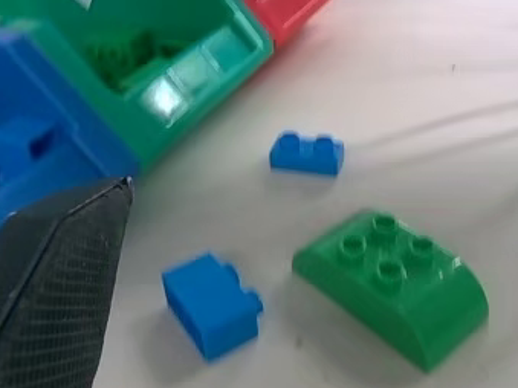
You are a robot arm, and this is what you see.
the loose blocks seen at (393, 284) measured width: 0.035 m
the loose blocks seen at (393, 284) measured length: 0.057 m
the loose blocks seen at (393, 284) depth from viewpoint: 0.181 m
